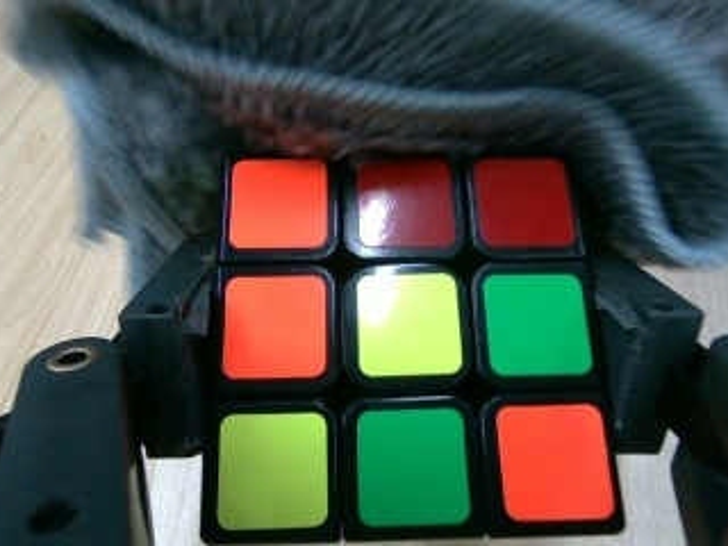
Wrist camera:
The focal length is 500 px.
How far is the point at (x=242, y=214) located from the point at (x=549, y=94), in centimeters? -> 6 centimeters
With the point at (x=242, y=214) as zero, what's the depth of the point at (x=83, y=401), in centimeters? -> -3 centimeters
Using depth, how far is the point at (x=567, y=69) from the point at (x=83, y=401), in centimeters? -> 9 centimeters
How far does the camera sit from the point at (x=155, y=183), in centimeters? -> 11 centimeters
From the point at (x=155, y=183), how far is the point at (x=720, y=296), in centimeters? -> 19 centimeters
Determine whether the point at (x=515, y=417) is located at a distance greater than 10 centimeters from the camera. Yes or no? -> no
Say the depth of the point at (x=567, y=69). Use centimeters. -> 9 centimeters
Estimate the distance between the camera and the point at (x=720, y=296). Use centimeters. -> 18 centimeters
